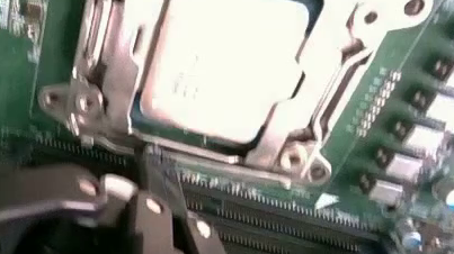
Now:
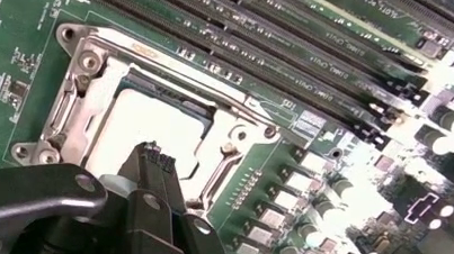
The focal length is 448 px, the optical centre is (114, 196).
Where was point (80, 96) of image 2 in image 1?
[118, 0]
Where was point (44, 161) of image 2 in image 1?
[81, 110]
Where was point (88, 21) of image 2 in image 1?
out of view
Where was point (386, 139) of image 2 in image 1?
out of view
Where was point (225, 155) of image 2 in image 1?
[345, 55]
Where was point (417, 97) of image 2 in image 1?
out of view
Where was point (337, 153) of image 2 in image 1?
out of view
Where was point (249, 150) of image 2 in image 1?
[381, 41]
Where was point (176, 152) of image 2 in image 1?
[268, 62]
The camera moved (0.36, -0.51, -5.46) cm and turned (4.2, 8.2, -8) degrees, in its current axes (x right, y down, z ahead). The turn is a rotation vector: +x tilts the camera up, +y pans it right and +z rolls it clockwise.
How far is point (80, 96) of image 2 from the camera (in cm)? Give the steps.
Same point in image 1: (118, 0)
Lens distortion: small
Without the rotation = (118, 0) rotated by (-4.2, -8.2, 8) degrees = (79, 35)
Shift in y = 35 − 96 = -61 px
Pixels from centre = 35 − 196 = -161 px
Depth = (focal length × move down − pixels from centre × move ahead) / shift = (448 × (-0.51) − (-161) × (-5.46)) / (-61) = (-228.48 − 879.06) / (-61) = -1107.54 / (-61) = 18.2 cm
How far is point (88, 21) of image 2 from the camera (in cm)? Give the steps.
Same point in image 1: out of view, so can't triangulate
Depth ≈ 17.5 cm
